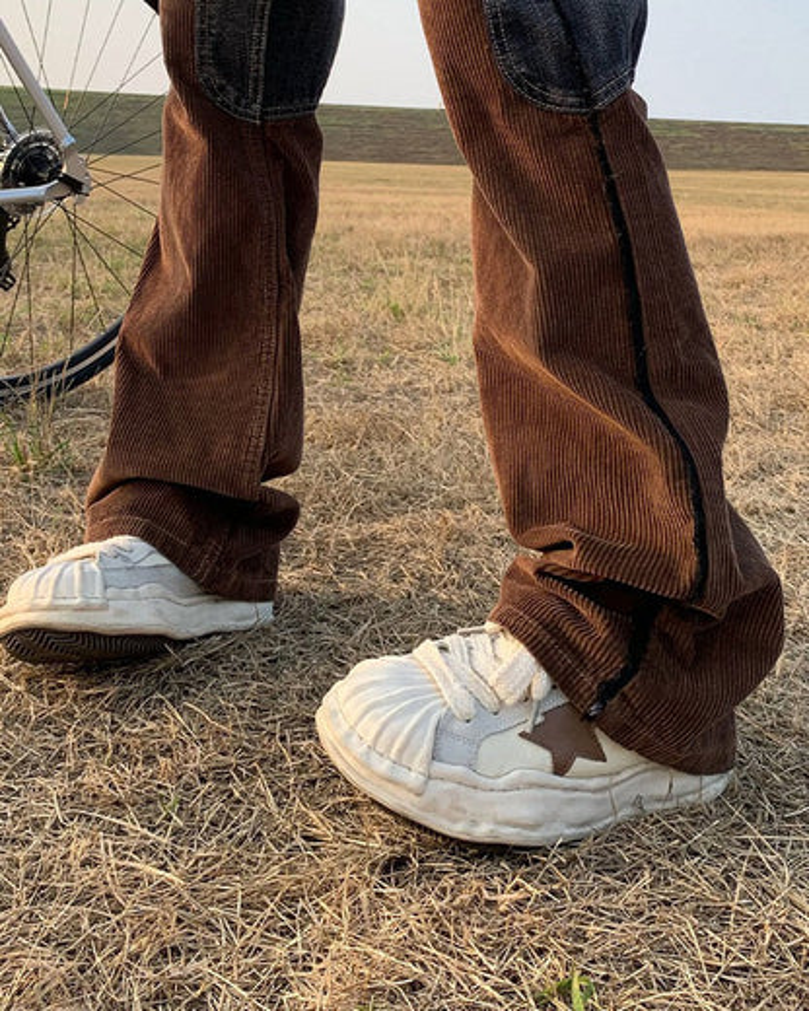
Question: Longest side of the white sneaker located at (489, 745) — how long?
(A) 16.7 centimeters
(B) 46.2 centimeters
(C) 27.8 centimeters
(D) 76.9 centimeters
Answer: (C)

Question: How far should the jaws open to grab the sneaker toe cap located at (387, 718)?
(A) 2.3 centimeters
(B) 9.5 centimeters
(C) 4.6 centimeters
Answer: (B)

Question: Depth reading at the white sneaker located at (489, 745)?
(A) 109.8 centimeters
(B) 60.0 centimeters
Answer: (A)

Question: Tell me how far into the scene the thick rubber sole located at (522, 803) sits, measured from the camera.
(A) 39.3 centimeters
(B) 65.5 centimeters
(C) 109.1 centimeters
(D) 23.6 centimeters
Answer: (C)

